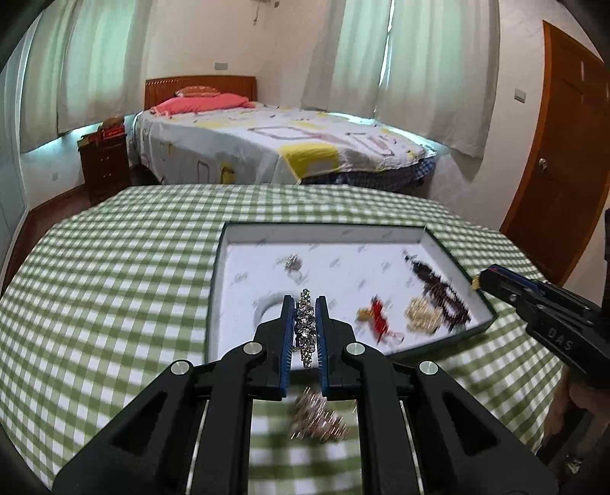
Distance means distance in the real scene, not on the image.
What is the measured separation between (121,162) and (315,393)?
7.125 ft

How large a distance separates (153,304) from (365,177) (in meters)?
0.82

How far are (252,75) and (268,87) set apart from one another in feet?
1.07

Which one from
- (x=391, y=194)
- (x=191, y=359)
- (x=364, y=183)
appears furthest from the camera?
(x=364, y=183)

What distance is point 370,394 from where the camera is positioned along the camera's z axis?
0.06 m

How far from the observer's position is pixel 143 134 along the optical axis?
130.9 cm

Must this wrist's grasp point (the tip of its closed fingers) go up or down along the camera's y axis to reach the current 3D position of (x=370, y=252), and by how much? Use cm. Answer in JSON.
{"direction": "up", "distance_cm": 2.5}

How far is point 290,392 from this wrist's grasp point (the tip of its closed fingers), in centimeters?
9.9

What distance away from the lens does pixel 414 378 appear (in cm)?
6.3

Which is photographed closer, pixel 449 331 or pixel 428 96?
pixel 449 331

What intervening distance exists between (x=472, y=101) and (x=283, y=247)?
1.65 meters

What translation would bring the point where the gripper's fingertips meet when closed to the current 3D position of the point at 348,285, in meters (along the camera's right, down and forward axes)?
(0.054, 0.014, 0.154)

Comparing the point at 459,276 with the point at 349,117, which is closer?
the point at 459,276

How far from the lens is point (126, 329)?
18.3 centimetres

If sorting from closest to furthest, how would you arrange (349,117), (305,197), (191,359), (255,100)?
(191,359) < (305,197) < (349,117) < (255,100)

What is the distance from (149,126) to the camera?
1.23 metres

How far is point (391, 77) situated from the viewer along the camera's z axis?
1.36 m

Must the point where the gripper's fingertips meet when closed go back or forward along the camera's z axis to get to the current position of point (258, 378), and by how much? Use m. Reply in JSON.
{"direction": "back", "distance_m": 0.063}

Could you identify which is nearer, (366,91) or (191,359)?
(191,359)

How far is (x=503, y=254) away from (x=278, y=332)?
0.59 metres

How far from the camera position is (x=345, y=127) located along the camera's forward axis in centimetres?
123.5

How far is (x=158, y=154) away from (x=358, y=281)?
1414mm

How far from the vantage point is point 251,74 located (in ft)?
7.42

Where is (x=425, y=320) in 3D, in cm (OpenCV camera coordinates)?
(13.6, 8.6, 23.3)

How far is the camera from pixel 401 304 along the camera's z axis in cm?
26.7

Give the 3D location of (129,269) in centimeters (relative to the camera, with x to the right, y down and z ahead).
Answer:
(-23.7, 3.2, 25.1)

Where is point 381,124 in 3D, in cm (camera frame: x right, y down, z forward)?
(60.4, -96.8, 163.6)
